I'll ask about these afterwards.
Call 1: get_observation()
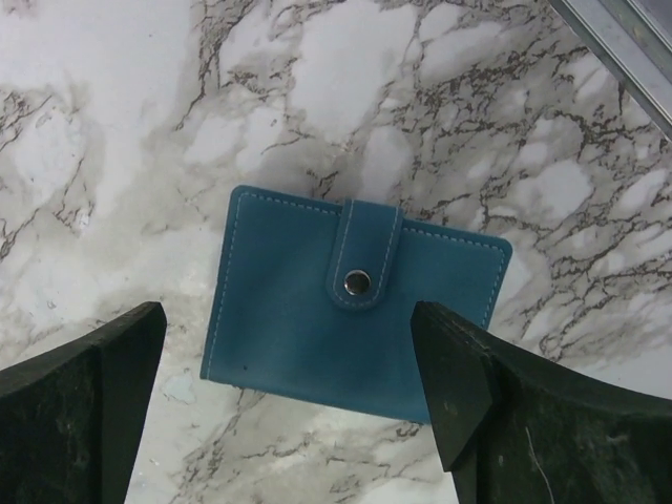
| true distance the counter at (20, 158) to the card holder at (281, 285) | 12 centimeters |
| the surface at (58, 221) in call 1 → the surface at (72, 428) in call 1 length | 12 centimeters |
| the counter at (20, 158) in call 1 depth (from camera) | 18 centimeters |
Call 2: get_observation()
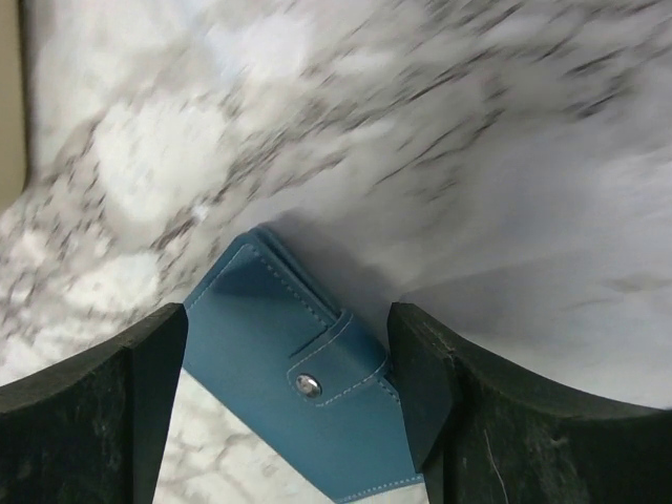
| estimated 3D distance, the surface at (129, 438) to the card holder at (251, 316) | 6 centimeters |
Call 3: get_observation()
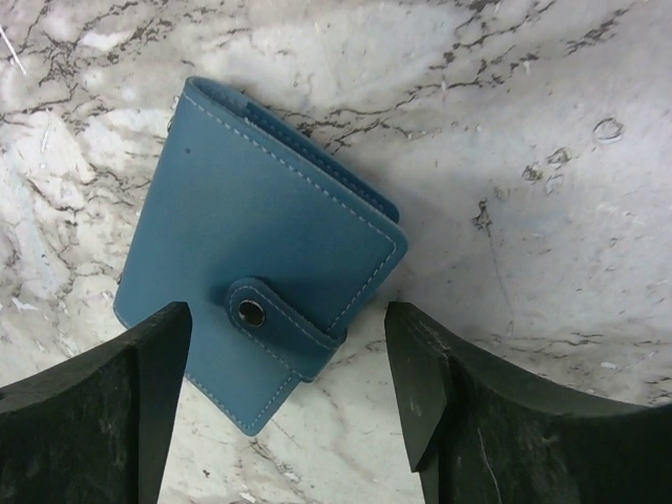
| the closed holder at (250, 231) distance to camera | 13 centimeters |
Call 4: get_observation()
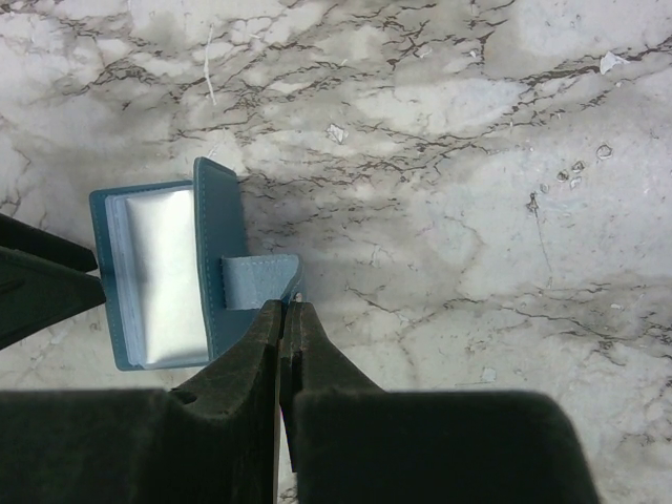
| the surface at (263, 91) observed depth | 24 centimeters |
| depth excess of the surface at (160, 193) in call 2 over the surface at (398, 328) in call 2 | 3 centimeters |
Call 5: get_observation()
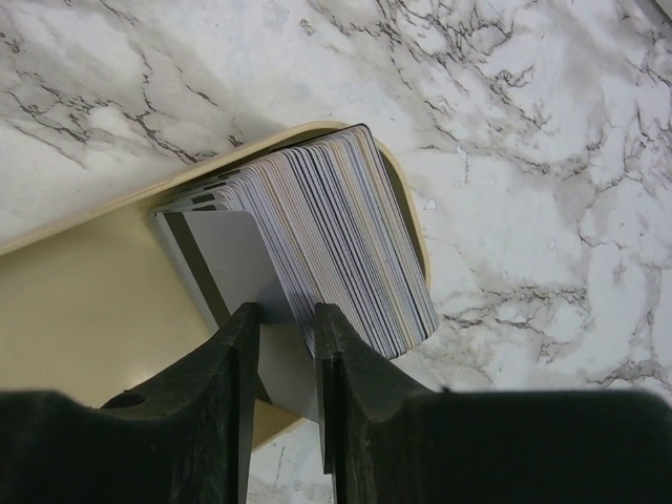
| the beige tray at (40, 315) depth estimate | 16 centimeters |
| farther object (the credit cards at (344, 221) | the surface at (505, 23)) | The surface at (505, 23) |
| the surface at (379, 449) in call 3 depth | 18 centimeters |
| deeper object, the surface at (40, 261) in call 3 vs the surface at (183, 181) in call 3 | The surface at (40, 261) in call 3 |
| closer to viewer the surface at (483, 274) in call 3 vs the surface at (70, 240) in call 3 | The surface at (483, 274) in call 3 |
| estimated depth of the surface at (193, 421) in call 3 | 22 centimeters |
